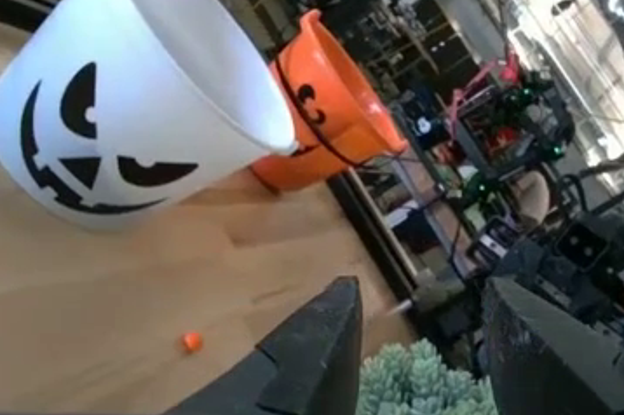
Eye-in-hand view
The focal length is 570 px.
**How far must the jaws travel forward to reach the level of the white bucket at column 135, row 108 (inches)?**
6.8 in

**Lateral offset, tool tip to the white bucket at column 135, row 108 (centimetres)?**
left 12.7 cm

